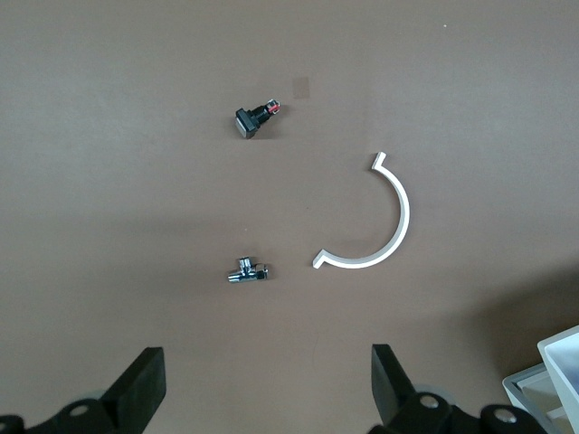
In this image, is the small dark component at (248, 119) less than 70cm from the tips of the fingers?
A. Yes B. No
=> A. Yes
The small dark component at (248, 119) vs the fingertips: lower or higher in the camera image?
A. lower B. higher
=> B. higher
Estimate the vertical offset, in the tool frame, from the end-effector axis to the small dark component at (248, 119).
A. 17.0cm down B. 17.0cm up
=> B. 17.0cm up
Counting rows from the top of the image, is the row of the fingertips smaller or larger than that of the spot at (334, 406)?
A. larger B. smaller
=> B. smaller
